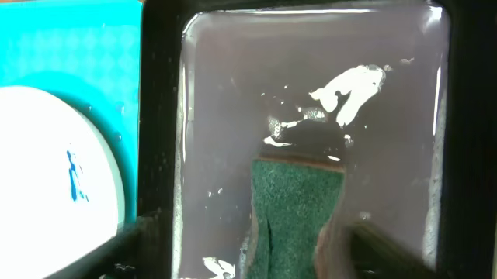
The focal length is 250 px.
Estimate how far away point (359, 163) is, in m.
0.159
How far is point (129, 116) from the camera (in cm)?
19.8
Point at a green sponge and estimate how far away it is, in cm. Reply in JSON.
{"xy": [297, 185], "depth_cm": 14.4}
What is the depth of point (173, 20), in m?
0.169
